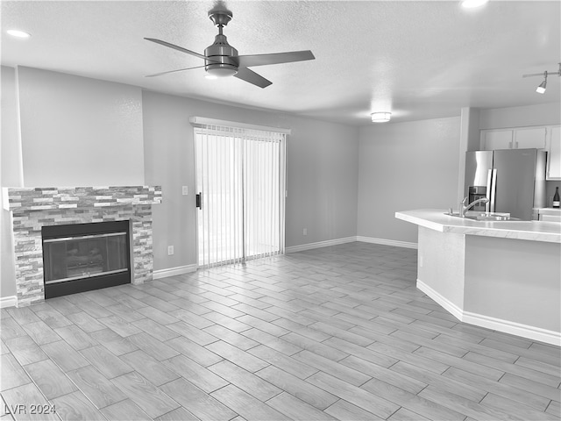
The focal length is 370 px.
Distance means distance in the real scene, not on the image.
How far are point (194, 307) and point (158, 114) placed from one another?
2.65 meters

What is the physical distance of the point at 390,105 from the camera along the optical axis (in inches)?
227

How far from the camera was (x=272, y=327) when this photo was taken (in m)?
3.45

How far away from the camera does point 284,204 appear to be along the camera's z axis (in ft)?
22.1

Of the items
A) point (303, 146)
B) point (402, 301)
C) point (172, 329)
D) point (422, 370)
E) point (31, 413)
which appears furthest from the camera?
point (303, 146)

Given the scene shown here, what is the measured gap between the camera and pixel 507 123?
232 inches

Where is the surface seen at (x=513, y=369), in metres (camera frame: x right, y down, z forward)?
(1.69, 1.16, 2.70)

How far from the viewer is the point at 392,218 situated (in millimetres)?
7785

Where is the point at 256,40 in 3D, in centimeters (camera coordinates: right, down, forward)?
(-20, -138, 301)

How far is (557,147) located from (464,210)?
8.44 ft

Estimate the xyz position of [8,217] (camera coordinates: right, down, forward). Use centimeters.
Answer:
(-289, 8, 395)

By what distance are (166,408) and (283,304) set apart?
1.98 m

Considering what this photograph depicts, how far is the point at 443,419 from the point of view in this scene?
2125mm

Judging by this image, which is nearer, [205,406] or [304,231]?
[205,406]

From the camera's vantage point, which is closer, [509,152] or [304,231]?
[509,152]

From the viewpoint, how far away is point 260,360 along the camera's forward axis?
9.23 ft

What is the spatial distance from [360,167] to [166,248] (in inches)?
190

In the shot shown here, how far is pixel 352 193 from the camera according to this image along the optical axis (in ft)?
27.1

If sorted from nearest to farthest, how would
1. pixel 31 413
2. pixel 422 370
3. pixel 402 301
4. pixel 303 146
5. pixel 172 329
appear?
pixel 31 413 → pixel 422 370 → pixel 172 329 → pixel 402 301 → pixel 303 146

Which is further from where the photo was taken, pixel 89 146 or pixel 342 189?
pixel 342 189

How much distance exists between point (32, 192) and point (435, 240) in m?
4.38

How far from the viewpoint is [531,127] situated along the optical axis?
570 cm

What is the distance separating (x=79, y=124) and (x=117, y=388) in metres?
3.09
